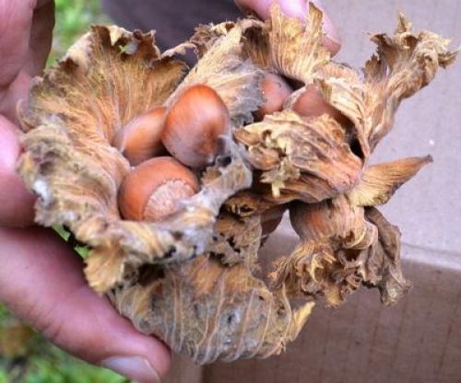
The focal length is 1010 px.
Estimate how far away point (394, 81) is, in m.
0.243
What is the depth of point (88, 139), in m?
0.234
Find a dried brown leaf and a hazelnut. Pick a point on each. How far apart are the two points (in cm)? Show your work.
Dried brown leaf: pixel (385, 180), depth ~ 25.1 cm
Hazelnut: pixel (195, 126), depth ~ 22.8 cm
Difference across the image ~ 4.8 cm
Depth difference = 25.1 - 22.8 = 2.3 cm
Total distance = sqrt(difference across the image**2 + depth difference**2) = sqrt(4.8**2 + 2.3**2) = 5.3 cm
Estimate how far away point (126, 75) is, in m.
0.248
